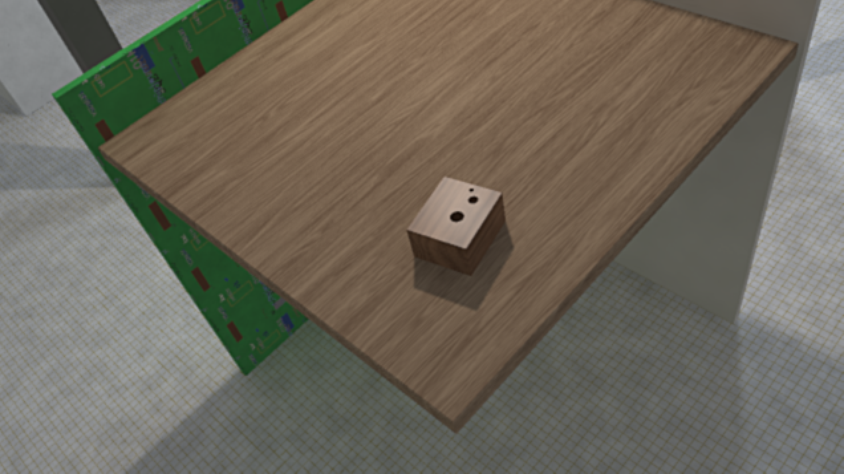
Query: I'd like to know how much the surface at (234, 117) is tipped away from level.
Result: 0°.
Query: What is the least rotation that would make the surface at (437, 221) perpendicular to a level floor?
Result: 90°.
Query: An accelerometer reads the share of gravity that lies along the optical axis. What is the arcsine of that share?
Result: 48°.
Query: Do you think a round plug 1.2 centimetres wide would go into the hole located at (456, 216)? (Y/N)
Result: Y.
